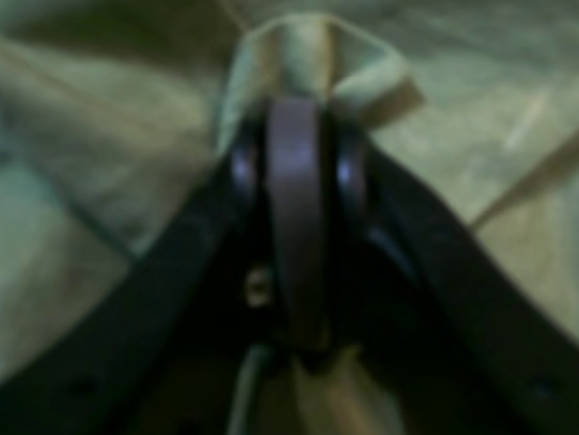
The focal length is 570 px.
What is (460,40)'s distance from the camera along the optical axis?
0.367ft

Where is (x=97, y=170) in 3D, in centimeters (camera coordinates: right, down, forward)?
(-3.5, -0.9, 10.6)

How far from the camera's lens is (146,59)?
0.112 m

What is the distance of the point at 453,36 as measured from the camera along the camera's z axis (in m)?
0.112

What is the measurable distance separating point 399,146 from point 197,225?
4.8 centimetres

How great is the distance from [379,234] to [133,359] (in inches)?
1.58

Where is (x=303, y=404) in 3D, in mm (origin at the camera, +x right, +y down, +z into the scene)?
(3, 32, 100)

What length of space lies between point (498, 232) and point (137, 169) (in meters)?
0.070

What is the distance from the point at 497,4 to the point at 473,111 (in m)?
0.021

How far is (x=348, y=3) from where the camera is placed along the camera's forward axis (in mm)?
112

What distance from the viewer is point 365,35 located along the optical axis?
11.1cm

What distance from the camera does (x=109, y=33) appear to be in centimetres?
11.0

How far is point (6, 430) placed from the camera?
5.4 cm

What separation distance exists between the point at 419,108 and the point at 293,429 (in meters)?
0.064

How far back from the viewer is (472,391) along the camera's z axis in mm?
62

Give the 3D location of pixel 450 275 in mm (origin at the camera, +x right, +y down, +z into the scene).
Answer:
(20, 7, 72)

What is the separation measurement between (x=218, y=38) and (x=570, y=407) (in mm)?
88

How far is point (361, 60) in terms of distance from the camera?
0.112 m
